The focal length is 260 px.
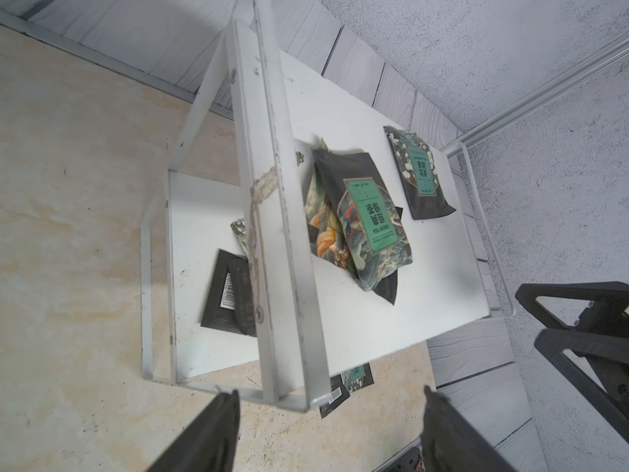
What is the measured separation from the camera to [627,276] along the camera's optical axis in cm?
52.7

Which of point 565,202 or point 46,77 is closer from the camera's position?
point 46,77

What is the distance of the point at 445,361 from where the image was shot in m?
0.783

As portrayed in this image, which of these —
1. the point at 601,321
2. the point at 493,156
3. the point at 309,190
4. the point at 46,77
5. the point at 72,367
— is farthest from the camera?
the point at 493,156

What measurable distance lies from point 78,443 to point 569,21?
0.974 meters

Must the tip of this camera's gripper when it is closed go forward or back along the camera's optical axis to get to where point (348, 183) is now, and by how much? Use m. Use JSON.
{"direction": "forward", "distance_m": 0.081}

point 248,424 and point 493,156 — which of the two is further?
point 493,156

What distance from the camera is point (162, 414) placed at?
0.342 metres

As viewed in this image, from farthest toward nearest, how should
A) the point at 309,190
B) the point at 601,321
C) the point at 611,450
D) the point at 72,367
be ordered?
the point at 611,450, the point at 72,367, the point at 601,321, the point at 309,190

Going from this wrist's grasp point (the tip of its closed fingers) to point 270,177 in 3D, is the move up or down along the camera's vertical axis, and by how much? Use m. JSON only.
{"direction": "up", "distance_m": 0.084}

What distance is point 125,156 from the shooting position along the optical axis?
1.362ft

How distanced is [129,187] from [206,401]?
31.7 cm

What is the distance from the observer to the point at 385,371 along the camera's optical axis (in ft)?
2.066

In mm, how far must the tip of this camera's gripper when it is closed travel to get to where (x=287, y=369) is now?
29

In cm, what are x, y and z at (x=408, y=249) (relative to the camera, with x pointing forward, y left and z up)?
(19.9, -7.2, -1.1)

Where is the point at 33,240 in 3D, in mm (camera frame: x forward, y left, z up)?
(322, 332, -5)

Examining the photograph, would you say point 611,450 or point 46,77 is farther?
point 611,450

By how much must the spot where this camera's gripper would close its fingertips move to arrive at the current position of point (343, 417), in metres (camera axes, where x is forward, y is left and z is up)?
(0.422, -0.055, -0.287)

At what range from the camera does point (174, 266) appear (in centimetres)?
26.1

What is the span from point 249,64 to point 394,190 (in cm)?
13.7

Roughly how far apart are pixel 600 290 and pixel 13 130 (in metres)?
0.633

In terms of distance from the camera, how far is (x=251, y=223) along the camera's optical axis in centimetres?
13.3

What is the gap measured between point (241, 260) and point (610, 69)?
0.865 meters

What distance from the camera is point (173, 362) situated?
238mm

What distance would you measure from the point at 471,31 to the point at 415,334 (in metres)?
0.580

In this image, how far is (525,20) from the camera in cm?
49.9

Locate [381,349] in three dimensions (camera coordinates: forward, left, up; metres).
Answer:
(0.160, -0.042, -0.066)
